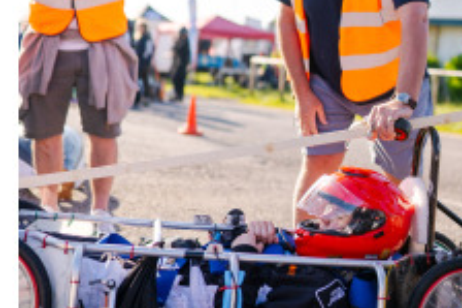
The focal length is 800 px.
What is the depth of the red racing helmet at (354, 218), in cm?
237.3
